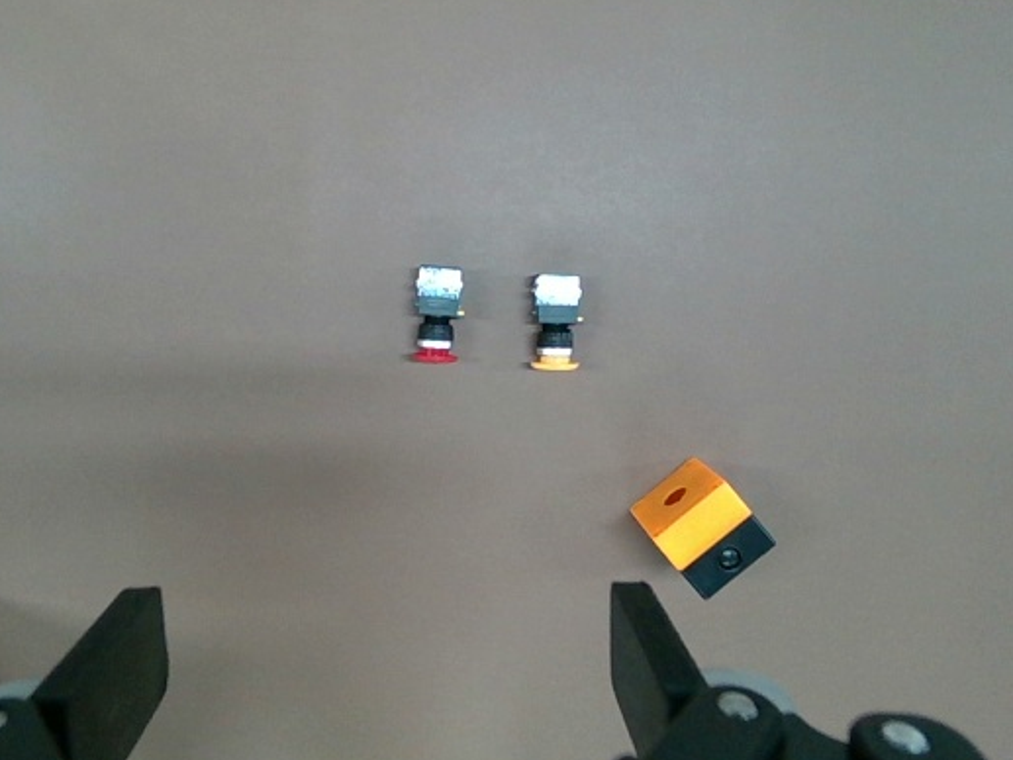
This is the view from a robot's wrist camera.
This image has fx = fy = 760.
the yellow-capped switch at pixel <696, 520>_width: 8.9 cm
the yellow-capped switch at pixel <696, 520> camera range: 57.4 cm
